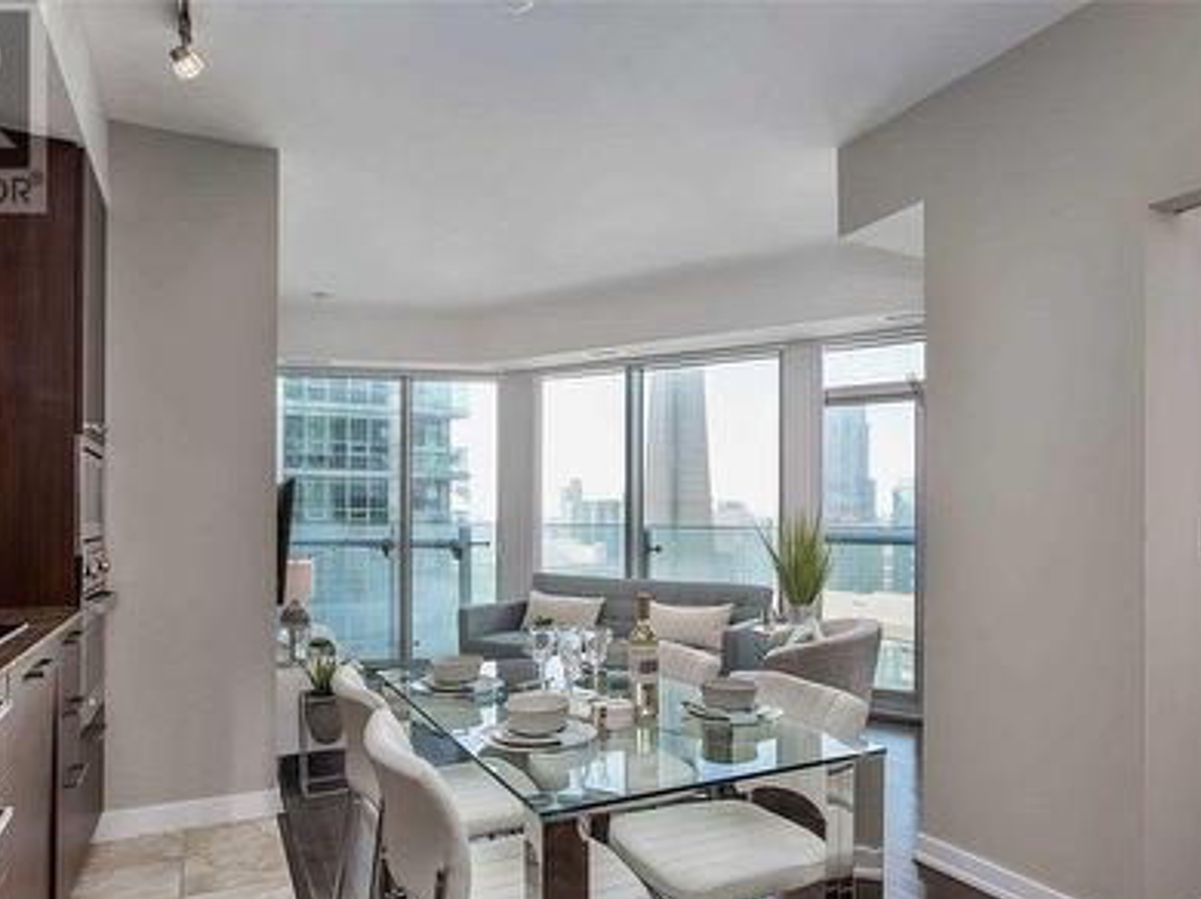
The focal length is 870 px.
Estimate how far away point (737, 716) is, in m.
2.330
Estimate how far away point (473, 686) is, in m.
2.673
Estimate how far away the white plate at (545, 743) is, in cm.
210.3
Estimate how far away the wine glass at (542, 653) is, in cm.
273.7
